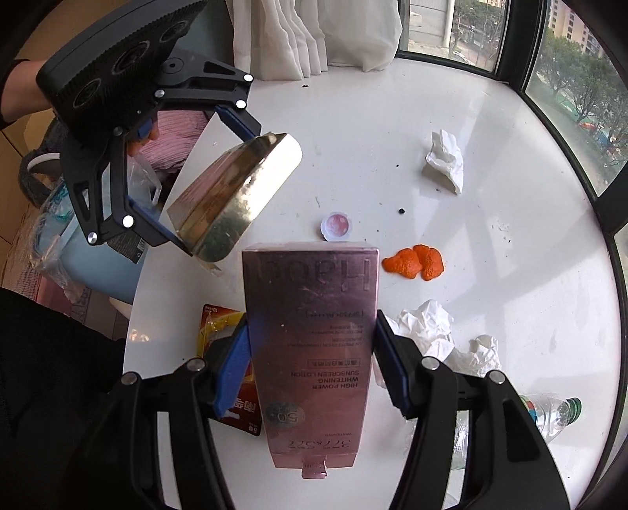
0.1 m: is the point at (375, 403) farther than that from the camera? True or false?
True
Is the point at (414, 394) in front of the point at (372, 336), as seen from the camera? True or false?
True
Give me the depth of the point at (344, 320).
0.103 m
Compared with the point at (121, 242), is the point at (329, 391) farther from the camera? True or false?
False
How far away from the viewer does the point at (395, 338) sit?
0.091 m
